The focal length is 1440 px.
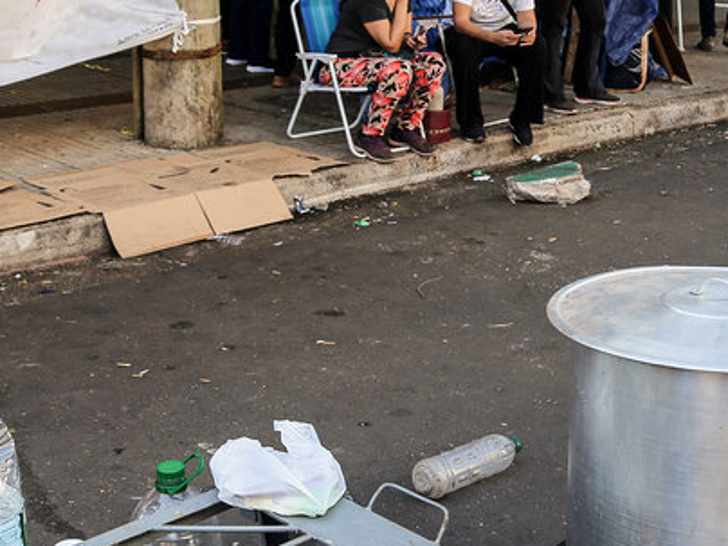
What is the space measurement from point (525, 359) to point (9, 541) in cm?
324

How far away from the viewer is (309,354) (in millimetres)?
5797

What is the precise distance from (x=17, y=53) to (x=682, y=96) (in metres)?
4.87

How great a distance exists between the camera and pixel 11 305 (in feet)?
20.8

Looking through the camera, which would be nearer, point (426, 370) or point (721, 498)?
point (721, 498)

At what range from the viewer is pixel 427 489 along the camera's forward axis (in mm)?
4557

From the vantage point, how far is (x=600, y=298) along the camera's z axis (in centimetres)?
322

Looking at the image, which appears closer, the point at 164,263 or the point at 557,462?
the point at 557,462

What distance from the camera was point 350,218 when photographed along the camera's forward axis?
25.6ft

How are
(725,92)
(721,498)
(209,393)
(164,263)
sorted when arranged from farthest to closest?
(725,92) > (164,263) > (209,393) > (721,498)

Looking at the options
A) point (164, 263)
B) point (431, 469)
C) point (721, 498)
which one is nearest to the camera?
point (721, 498)

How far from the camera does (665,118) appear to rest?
33.0ft

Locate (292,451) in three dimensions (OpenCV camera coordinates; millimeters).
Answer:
(-166, 416, 3378)

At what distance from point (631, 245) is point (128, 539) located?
456cm

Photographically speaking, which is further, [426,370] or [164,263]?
[164,263]

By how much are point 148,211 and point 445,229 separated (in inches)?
61.1

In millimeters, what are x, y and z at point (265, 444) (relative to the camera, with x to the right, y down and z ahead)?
(-333, 579, 4905)

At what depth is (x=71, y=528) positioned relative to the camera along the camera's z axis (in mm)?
4334

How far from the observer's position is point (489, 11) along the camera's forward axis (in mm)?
8740

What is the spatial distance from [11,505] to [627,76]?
829 centimetres

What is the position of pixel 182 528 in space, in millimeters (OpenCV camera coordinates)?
(-408, 576, 3270)

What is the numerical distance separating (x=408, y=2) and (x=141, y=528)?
5641 mm

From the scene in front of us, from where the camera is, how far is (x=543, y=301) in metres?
6.43
